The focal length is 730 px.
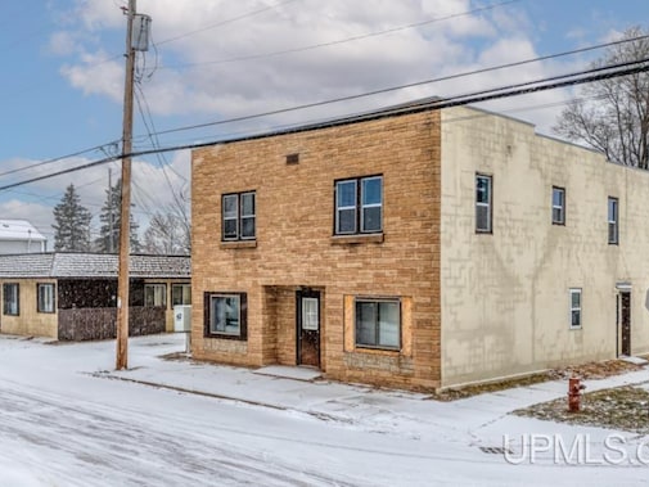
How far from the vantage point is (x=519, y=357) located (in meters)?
18.2

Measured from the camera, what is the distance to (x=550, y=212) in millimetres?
19651

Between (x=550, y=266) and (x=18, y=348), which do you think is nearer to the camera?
(x=550, y=266)

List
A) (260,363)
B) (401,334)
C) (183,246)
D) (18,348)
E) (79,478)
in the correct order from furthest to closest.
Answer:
(183,246), (18,348), (260,363), (401,334), (79,478)

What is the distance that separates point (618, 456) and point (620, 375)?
9.37 m

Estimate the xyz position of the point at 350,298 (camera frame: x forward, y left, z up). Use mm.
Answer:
(17786, -626, -1351)

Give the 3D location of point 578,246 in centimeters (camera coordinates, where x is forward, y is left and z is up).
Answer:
(2084, -723, -7)

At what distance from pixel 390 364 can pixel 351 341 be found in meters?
1.31

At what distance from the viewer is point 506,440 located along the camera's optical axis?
465 inches

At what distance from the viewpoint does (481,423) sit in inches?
514

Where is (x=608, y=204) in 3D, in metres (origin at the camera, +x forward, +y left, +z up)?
(22.65, -8.77, 1.19)

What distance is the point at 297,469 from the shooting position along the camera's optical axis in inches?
389

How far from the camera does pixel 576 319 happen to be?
67.8 ft

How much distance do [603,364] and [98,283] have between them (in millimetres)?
20196

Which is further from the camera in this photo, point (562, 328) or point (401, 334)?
point (562, 328)

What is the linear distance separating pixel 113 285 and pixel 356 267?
55.7 feet

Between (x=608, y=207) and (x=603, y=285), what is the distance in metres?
2.51

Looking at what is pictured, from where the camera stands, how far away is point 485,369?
17127 millimetres

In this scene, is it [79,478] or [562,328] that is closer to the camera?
[79,478]

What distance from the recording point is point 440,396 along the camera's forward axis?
50.8 ft

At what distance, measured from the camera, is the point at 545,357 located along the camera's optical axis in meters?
19.1

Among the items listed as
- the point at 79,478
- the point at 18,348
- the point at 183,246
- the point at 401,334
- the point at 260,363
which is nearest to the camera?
the point at 79,478

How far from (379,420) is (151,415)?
437 cm
